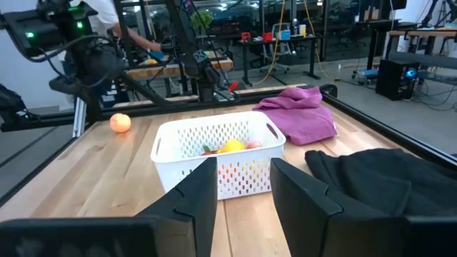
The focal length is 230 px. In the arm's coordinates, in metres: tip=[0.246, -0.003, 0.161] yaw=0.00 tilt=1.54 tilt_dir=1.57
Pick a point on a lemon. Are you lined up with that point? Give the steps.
Lemon: pixel (233, 143)
Going straight down, the gripper lands: below the image
Gap right in the image ≈ -0.010 m
Gap up in the image ≈ 0.266 m
Image right, in the arm's axes = (cos(yaw), sin(yaw)) = (cos(0.00), sin(0.00)) = (1.000, 0.000)
Image up, in the arm's axes = (-sin(yaw), cos(yaw)) = (0.000, 1.000)
Move = gap right × image right + gap up × image up = -0.010 × (1.000, 0.000) + 0.266 × (0.000, 1.000) = (-0.010, 0.266) m
Target = tip + move = (0.246, -0.003) + (-0.010, 0.266) = (0.236, 0.263) m
Distance to move = √((-0.010)² + 0.266²) = 0.266 m
Lined up (within 0.02 m)? 0.266 ≥ 0.02, so no
